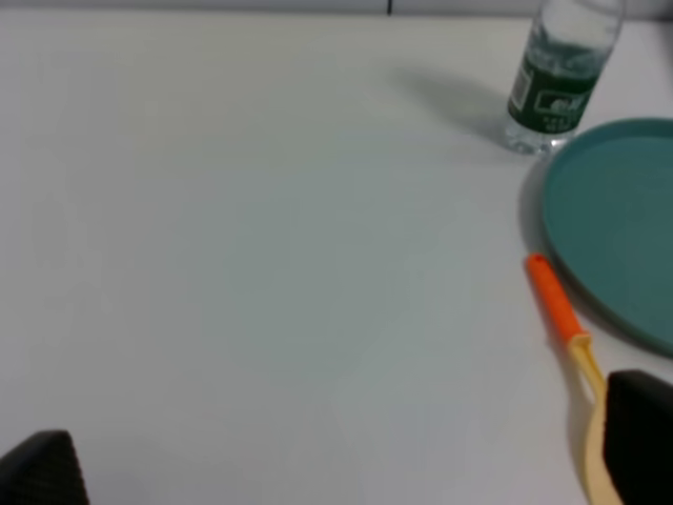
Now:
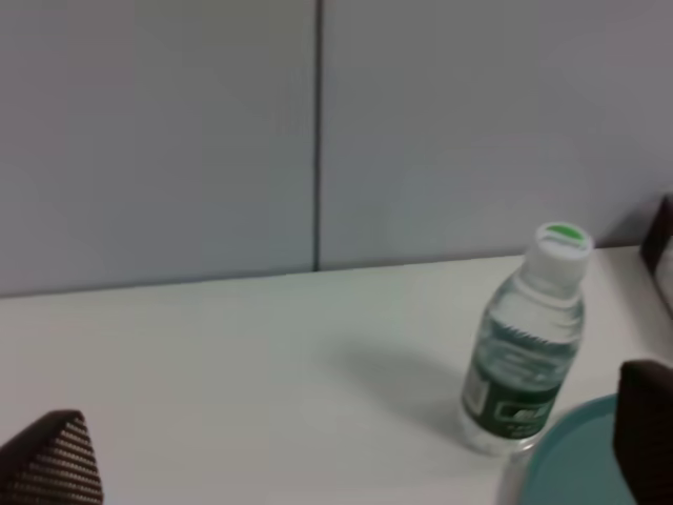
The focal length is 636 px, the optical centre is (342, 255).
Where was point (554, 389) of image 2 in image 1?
[589, 82]
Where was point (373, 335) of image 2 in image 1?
[435, 64]
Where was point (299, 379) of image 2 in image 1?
[368, 88]
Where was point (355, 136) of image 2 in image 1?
out of view
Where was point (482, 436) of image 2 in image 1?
[519, 135]
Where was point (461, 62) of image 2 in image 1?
out of view
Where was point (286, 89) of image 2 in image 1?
out of view
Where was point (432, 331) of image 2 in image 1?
[488, 65]
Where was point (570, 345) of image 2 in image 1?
[607, 36]
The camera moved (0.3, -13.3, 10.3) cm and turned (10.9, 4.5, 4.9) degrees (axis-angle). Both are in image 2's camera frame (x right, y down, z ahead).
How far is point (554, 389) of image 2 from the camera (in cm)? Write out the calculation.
Same point in image 1: (589, 82)
Lens distortion: small
With the camera's turn undone = (589, 82) rotated by (-10.9, -4.5, -4.9) degrees = (516, 193)
Disparity in y = 193 - 389 = -196 px
Pixels from centre = 193 - 255 = -62 px
Depth = (focal length * move down - pixels from centre * move ahead) / disparity = (636 * (-13.3) - (-62) * 10.3) / (-196) = (-8458.8 - (-638.6)) / (-196) = -7820.2 / (-196) = 39.9 cm
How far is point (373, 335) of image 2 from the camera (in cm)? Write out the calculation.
Same point in image 1: (435, 64)
Lens distortion: small
With the camera's turn undone = (435, 64) rotated by (-10.9, -4.5, -4.9) degrees = (371, 186)
Disparity in y = 186 - 335 = -149 px
Pixels from centre = 186 - 255 = -69 px
Depth = (focal length * move down - pixels from centre * move ahead) / disparity = (636 * (-13.3) - (-69) * 10.3) / (-149) = (-8458.8 - (-710.7)) / (-149) = -7748.1 / (-149) = 52.0 cm
